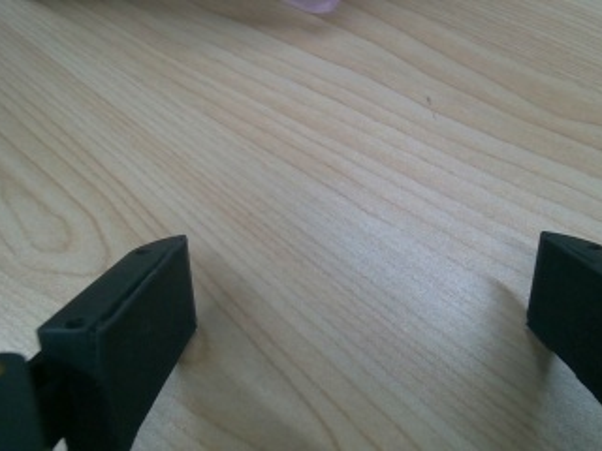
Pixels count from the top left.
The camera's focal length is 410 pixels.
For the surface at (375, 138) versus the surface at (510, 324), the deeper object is the surface at (375, 138).
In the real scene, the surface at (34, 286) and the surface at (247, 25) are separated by 5 in, point to point.
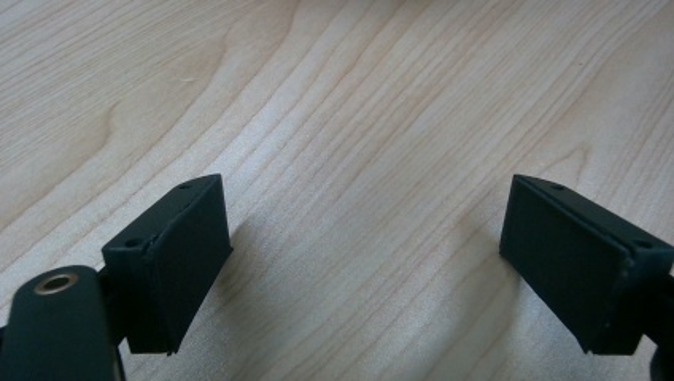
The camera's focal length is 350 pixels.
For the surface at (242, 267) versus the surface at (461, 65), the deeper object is the surface at (461, 65).
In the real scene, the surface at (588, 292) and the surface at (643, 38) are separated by 5 in, point to point.
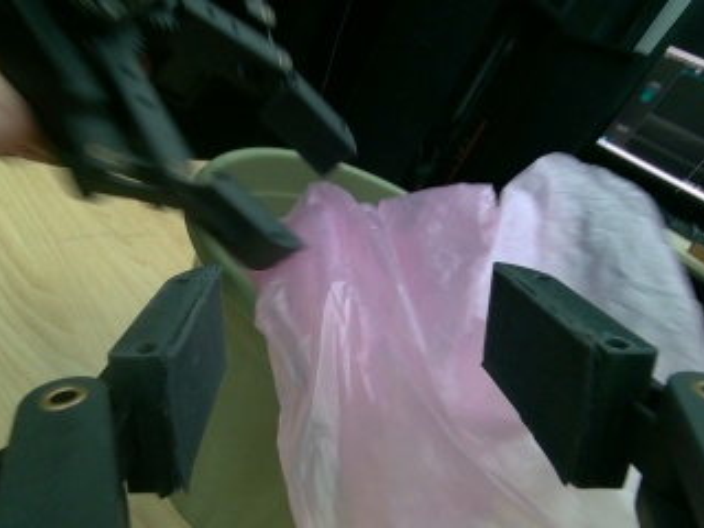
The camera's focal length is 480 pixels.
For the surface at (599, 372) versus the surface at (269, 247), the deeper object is the surface at (269, 247).
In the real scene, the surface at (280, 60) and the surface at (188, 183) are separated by 3 in, point to point.
